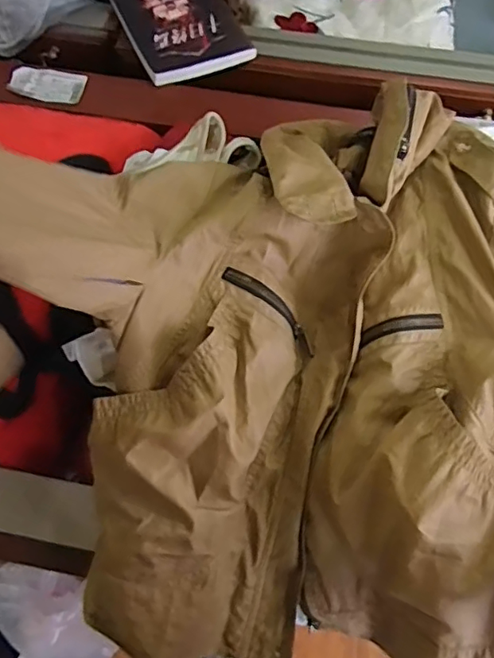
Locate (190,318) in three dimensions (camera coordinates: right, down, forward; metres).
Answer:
(-0.047, -0.010, 0.460)

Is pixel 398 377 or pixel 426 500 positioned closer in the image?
pixel 426 500

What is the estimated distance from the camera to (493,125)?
0.52 m

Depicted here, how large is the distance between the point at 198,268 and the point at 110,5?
0.54 metres

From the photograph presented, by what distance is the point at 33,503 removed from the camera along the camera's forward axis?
51.5cm

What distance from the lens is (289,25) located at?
31.06 inches

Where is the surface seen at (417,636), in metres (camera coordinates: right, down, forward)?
(0.131, 0.235, 0.440)

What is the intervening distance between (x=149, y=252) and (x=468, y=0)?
860 millimetres

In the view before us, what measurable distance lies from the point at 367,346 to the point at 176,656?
0.954 ft

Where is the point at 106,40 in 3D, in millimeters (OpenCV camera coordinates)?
(-196, -405, 754)

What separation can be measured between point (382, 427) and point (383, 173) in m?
0.21

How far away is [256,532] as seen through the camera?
46.8 centimetres

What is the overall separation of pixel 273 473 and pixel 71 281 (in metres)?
0.22

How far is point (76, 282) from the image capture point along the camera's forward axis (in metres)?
0.39

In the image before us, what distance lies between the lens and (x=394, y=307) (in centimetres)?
45.5

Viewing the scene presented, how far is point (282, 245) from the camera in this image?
1.565 ft

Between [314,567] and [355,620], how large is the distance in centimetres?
5.9

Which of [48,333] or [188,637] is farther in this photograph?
[48,333]

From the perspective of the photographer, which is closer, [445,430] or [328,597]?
[445,430]

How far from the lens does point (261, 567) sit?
0.48 meters

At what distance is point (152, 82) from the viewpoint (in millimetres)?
713

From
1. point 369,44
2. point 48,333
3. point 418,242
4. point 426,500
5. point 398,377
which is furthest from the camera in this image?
point 369,44

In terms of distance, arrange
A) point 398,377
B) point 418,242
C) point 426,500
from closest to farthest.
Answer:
point 426,500, point 398,377, point 418,242
